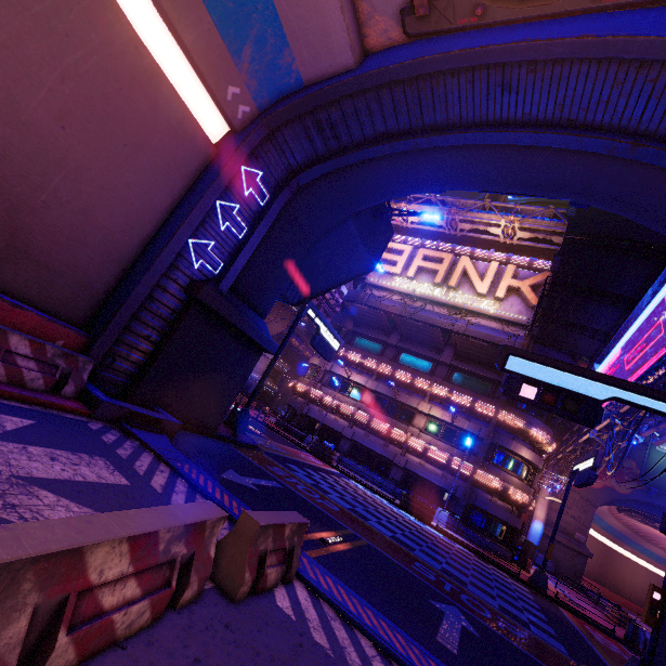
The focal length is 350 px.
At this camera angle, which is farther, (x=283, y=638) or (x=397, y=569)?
(x=397, y=569)

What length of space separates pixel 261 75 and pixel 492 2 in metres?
5.89

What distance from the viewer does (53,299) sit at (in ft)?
26.5

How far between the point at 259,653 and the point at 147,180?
9.93 m

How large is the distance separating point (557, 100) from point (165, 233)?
10.5 metres

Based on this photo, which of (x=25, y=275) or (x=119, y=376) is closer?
(x=25, y=275)

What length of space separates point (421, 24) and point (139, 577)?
1086 cm

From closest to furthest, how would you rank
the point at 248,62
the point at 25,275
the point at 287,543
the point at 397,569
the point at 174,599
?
the point at 174,599 < the point at 287,543 < the point at 25,275 < the point at 397,569 < the point at 248,62

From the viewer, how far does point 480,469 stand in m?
25.0

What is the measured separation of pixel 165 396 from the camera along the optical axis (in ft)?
34.0

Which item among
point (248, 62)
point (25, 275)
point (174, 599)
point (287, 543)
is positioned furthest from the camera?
point (248, 62)

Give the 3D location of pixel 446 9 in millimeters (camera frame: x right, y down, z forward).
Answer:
(2401, -6844, 7390)

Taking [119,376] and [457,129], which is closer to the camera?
[119,376]

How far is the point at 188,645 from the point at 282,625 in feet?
4.44

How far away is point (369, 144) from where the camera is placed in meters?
11.3

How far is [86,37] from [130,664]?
10228mm

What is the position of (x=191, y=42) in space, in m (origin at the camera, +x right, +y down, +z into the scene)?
(-3.45, -7.05, 8.46)

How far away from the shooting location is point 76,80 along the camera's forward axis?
23.6 feet

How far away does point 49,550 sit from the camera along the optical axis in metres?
1.98

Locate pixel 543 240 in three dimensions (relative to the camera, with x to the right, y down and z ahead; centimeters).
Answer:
(2036, -892, 3377)

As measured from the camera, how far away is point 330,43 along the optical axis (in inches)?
361

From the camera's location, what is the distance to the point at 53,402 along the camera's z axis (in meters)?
6.71

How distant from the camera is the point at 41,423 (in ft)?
19.1
